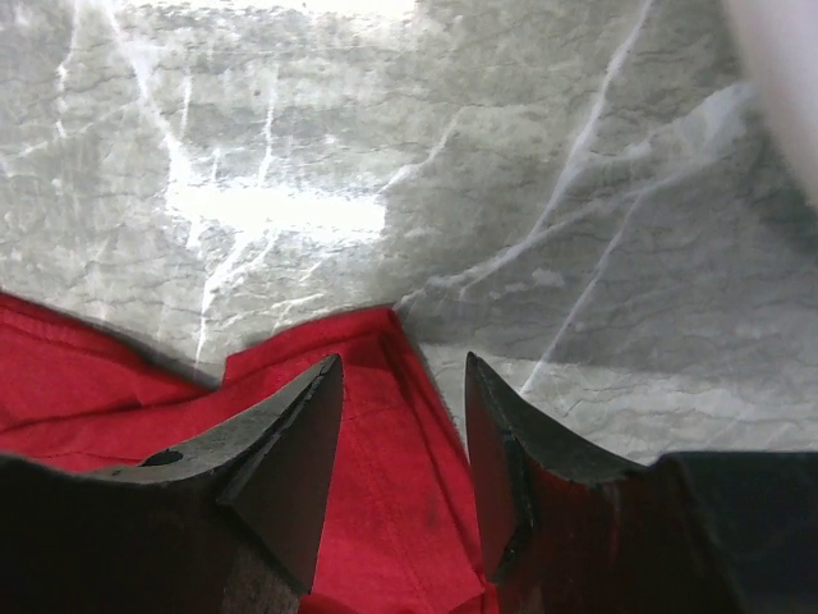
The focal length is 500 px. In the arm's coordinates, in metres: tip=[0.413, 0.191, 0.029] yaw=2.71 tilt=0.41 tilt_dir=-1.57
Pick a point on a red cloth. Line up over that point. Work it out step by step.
Red cloth: at (86, 406)
Spot straight below the gripper: (409, 343)
Gap right in the image ≈ -0.129 m
Gap up in the image ≈ -0.041 m
Image right, in the arm's axes = (cos(yaw), sin(yaw)) = (cos(2.71), sin(2.71)) = (-0.908, 0.418)
Image up, in the arm's axes = (-sin(yaw), cos(yaw)) = (-0.418, -0.908)
Move = gap right × image right + gap up × image up = -0.129 × (-0.908, 0.418) + (-0.041) × (-0.418, -0.908) = (0.134, -0.017) m
Goal = tip + move = (0.413, 0.191) + (0.134, -0.017) = (0.547, 0.174) m
Length of the move = √(0.134² + (-0.017)²) = 0.135 m
Already lined up (within 0.02 m)? 0.135 ≥ 0.02, so no
